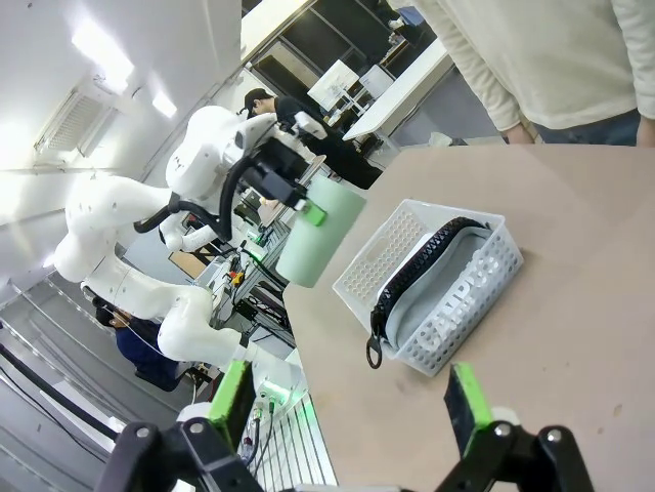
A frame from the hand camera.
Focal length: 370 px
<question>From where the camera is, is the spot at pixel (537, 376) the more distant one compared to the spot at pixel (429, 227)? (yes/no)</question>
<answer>no</answer>
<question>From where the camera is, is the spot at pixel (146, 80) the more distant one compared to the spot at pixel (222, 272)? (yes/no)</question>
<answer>yes</answer>
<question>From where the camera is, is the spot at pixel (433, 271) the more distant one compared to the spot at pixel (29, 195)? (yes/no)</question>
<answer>no</answer>
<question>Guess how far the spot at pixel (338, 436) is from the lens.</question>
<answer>49.4 centimetres</answer>
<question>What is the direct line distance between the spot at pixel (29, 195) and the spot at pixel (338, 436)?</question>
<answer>314.2 centimetres</answer>
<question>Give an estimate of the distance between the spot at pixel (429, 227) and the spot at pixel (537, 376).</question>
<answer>38.9 centimetres</answer>
